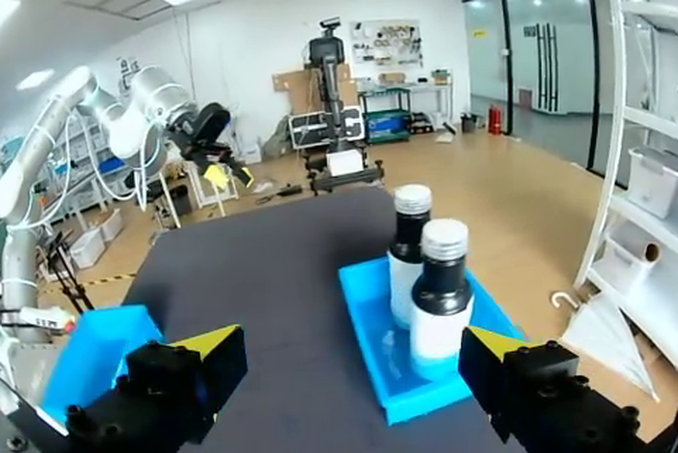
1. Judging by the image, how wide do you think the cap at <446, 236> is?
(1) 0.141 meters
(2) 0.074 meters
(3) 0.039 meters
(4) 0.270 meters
3
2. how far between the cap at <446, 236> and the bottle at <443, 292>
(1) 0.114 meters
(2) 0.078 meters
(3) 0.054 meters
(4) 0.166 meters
3
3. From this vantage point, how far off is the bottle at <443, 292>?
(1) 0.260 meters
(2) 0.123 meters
1
